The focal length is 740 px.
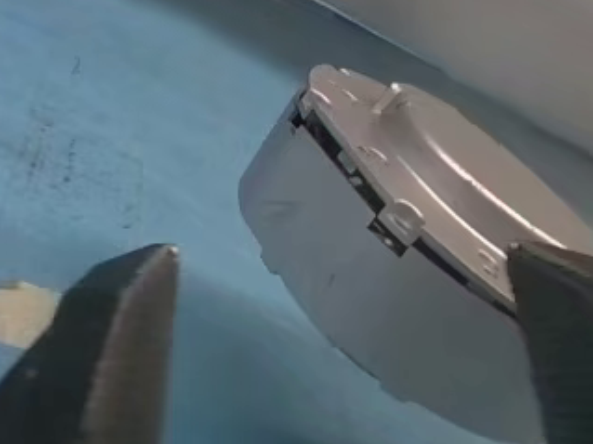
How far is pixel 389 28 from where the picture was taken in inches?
29.00

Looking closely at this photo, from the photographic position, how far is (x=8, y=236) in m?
0.210

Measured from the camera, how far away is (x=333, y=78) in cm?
16.0

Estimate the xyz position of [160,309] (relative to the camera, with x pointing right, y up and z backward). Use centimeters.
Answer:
(-1.8, -1.2, -9.8)

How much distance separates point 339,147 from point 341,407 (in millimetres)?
122

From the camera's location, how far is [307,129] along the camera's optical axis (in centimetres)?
14.5

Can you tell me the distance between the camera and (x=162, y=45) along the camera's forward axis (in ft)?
1.227

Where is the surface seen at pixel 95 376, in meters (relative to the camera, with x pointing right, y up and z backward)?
(-0.019, -0.015, -0.070)

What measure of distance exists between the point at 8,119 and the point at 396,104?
0.517 feet

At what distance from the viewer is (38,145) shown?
0.820 ft

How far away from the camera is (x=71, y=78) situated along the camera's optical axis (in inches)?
11.75

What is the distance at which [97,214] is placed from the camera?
24.1cm

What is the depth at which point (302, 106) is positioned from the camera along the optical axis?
148mm

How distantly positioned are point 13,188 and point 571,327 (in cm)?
18.6

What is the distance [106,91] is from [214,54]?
11.2 cm

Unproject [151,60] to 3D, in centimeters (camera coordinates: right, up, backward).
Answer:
(-7.1, 7.9, -35.3)
